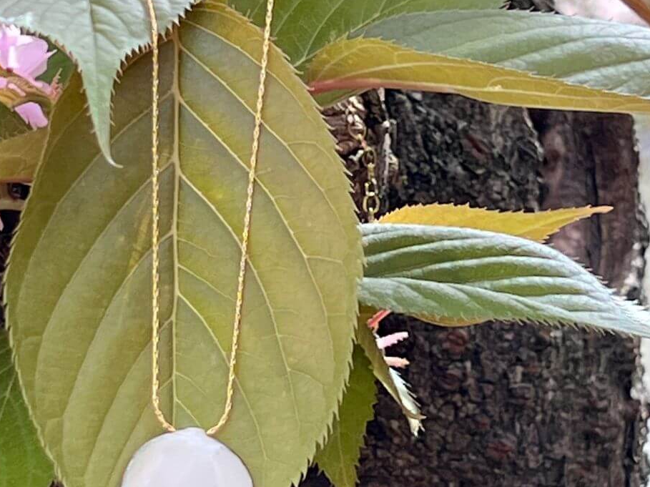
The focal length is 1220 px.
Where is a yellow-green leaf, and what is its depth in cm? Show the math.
Location: (492, 218)
Edges: (380, 218), (612, 209)
Span in the image = sqrt((612 - 380)^2 + (218 - 209)^2) = 232 px
Actual span ≈ 4.0 cm
Distance from the camera = focal length * actual span / span in the image = 1220 * 4.0 / 232 = 21.0 cm
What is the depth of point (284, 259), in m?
0.174
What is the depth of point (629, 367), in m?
0.268
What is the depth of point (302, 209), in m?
0.173
